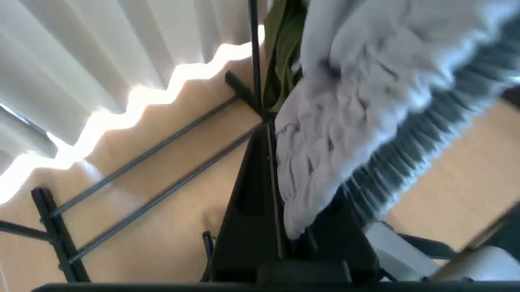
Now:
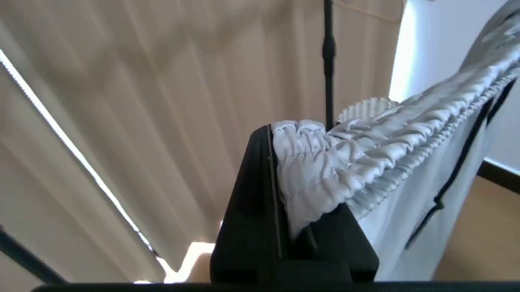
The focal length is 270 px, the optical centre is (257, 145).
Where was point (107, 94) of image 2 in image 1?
out of view
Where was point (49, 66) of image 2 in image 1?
out of view
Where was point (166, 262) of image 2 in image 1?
[54, 135]
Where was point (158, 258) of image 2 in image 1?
[40, 130]
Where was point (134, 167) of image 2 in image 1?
out of view
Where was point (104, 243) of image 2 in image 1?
out of view
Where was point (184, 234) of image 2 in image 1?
[78, 104]
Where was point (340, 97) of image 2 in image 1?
out of view
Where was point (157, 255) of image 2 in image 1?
[39, 129]
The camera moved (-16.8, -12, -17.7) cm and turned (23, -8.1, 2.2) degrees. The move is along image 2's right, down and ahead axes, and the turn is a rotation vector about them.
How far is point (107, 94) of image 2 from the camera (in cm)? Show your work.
Match in image 1: out of view, so can't triangulate
Estimated depth ≈ 72.5 cm
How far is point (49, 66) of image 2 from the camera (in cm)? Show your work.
Match in image 1: out of view, so can't triangulate
Estimated depth ≈ 61.3 cm
